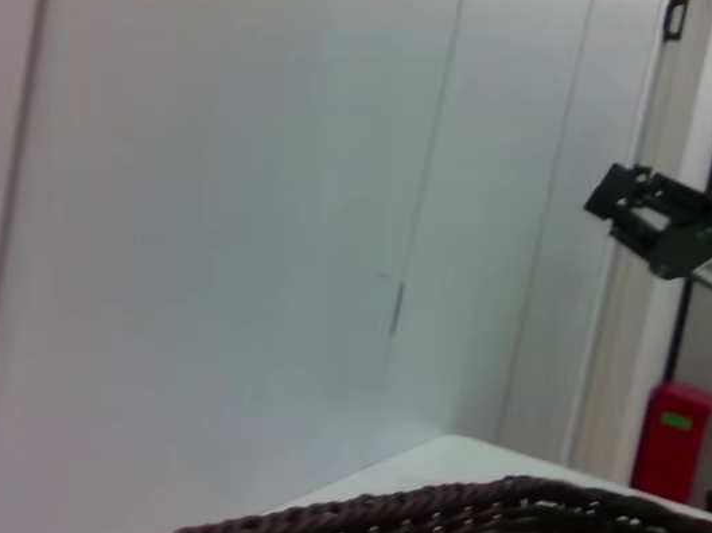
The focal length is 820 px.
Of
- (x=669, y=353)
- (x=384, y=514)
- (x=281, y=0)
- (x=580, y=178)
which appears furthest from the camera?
(x=669, y=353)

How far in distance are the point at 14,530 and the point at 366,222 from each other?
31.4 cm

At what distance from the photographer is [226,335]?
18.68 inches

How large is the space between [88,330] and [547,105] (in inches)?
26.15

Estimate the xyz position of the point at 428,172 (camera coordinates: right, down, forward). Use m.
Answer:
(0.060, -0.077, 0.671)

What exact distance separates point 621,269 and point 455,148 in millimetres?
1633

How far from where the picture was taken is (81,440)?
15.48 inches

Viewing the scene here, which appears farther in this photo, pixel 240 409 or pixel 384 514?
pixel 240 409

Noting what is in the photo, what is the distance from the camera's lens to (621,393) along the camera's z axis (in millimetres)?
2174

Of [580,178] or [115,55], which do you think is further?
[580,178]

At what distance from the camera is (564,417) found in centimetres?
127.4

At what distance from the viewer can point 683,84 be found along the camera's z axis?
2.164 m

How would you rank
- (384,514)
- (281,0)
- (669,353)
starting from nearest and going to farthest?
(384,514)
(281,0)
(669,353)

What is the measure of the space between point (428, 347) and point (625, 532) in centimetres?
36.3

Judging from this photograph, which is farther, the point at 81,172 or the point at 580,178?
the point at 580,178

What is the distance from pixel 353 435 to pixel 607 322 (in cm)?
171.0

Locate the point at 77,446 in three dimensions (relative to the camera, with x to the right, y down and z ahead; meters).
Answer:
(-0.132, 0.085, 0.391)

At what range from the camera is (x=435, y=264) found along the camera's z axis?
721 mm

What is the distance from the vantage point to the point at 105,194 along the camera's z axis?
373mm

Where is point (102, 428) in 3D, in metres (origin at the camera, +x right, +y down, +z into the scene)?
(-0.123, 0.079, 0.403)

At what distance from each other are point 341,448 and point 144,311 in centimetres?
27.2

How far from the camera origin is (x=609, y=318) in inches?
87.17

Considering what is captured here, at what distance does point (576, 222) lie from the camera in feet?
3.665
